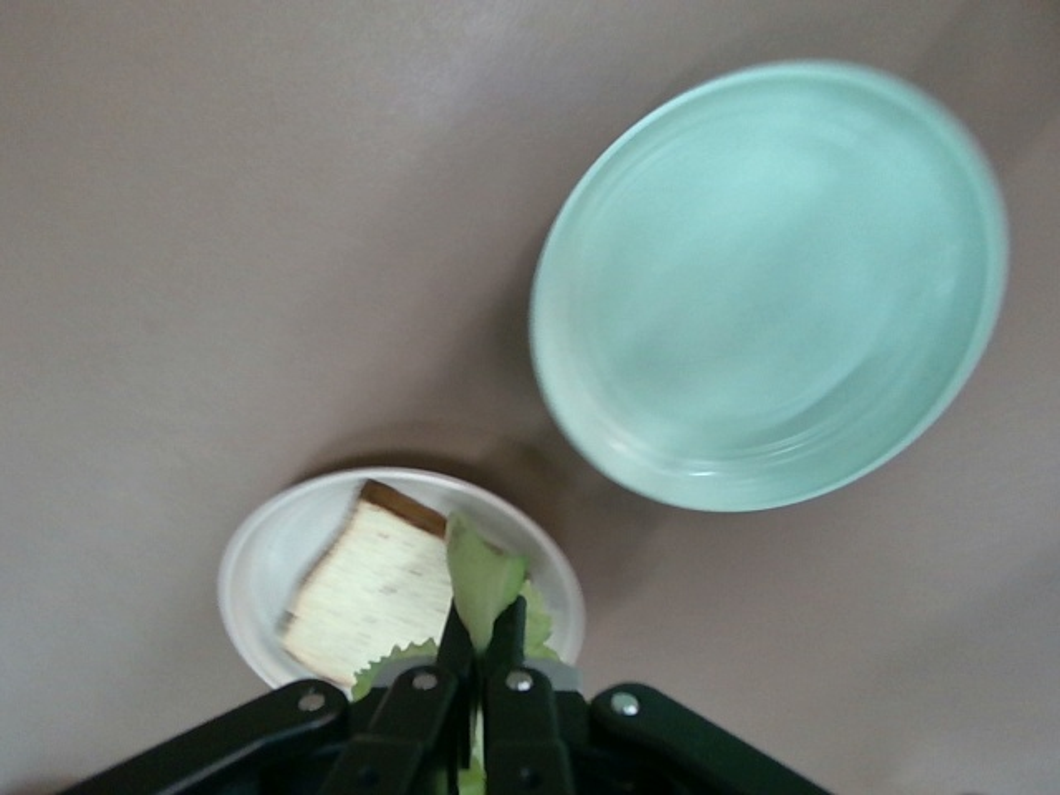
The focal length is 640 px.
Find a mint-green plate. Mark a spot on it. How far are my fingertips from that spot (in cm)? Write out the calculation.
Where the fingertips would meet: at (491, 633), depth ≈ 16.4 cm
Mint-green plate: at (770, 280), depth ≈ 28.8 cm
Forward = object depth - fingertip depth = 28.8 - 16.4 = 12.4 cm
Right of the fingertips ≈ 11.8 cm
Down from the fingertips ≈ -11.4 cm
Total distance = √(forward² + right² + down²) = √(12.4² + 11.8² + (-11.4)²) = 20.6 cm
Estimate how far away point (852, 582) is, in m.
0.373
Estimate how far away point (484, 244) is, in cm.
28.7
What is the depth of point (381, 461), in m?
0.338
